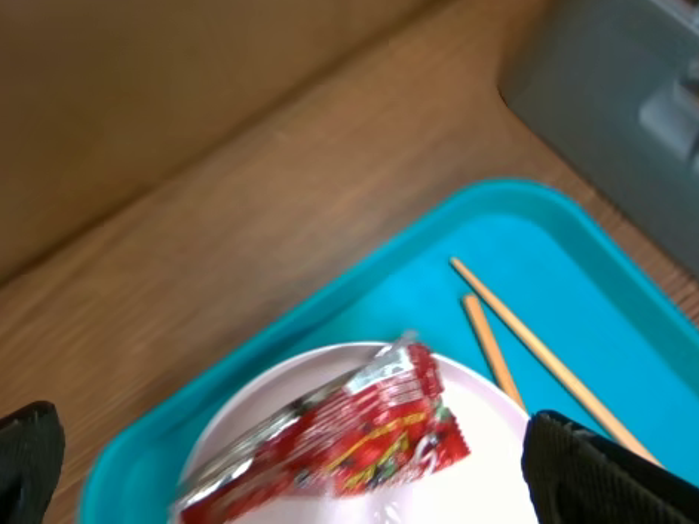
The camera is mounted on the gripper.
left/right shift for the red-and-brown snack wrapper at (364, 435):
right by 3.0 cm
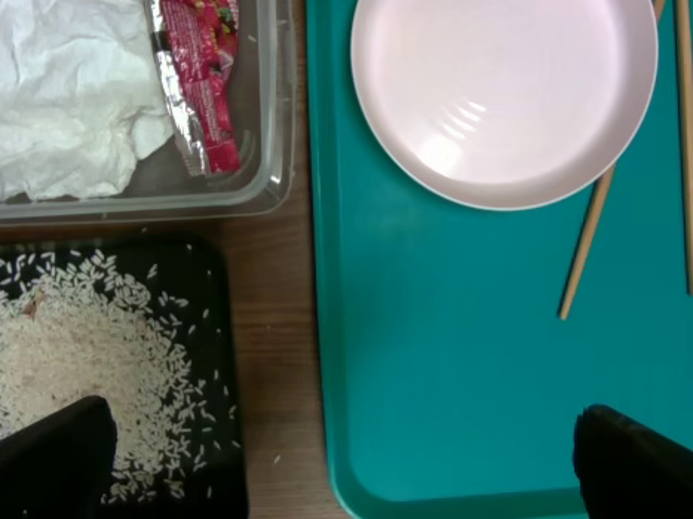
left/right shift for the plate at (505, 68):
right by 9.9 cm
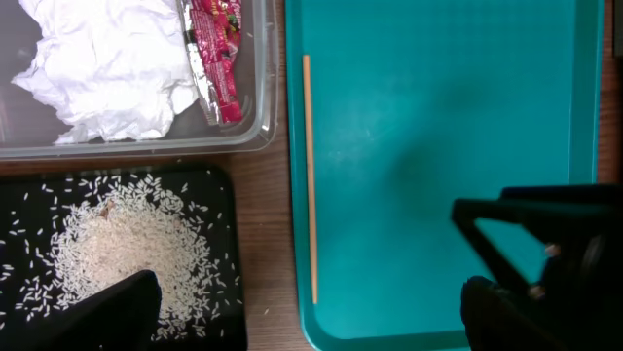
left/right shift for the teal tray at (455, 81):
right by 14.0 cm
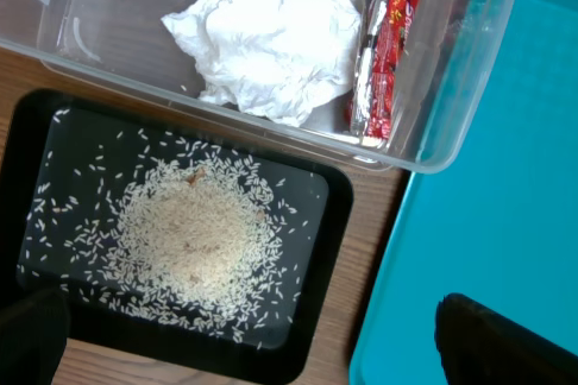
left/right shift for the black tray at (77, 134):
left by 15.1 cm
